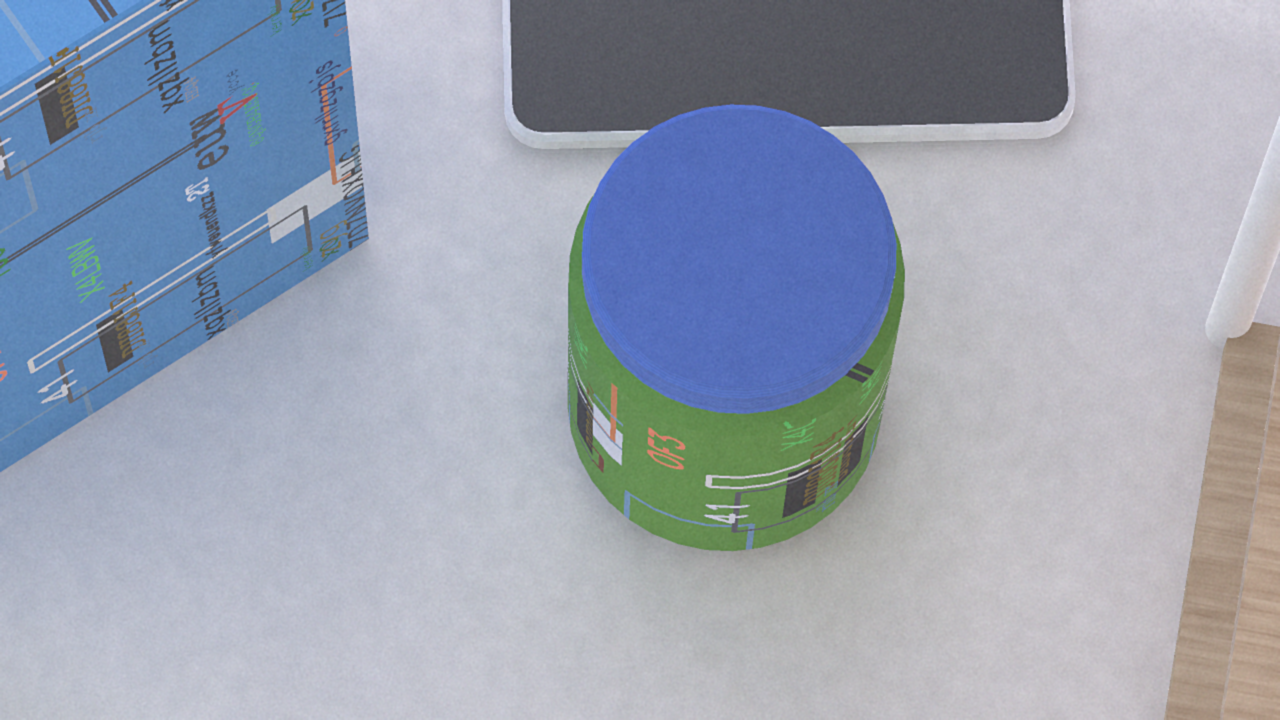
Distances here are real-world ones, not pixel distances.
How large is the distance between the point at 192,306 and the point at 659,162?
0.478 feet

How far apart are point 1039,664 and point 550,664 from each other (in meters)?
0.125

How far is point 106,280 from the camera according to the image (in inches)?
47.45

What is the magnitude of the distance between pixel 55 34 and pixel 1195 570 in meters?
0.347

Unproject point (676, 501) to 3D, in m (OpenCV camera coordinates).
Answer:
(0.009, 0.035, 1.231)

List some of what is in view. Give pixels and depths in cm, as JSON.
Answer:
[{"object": "jar", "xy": [732, 327], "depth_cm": 116.5}]

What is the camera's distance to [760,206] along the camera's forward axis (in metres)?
1.175

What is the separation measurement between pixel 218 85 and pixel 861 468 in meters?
0.212

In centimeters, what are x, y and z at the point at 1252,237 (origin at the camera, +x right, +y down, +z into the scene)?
(15.1, -3.0, 121.7)

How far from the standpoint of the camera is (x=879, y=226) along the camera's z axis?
1174mm

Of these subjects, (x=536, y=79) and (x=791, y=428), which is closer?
(x=791, y=428)

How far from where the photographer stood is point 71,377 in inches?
49.05

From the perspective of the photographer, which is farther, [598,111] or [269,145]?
[598,111]

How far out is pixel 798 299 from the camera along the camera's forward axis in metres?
1.167

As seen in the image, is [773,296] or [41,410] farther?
[41,410]

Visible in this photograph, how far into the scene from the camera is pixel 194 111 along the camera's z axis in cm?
115.1

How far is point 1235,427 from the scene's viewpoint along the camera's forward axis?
127.3 cm

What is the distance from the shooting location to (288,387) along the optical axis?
128.1 centimetres
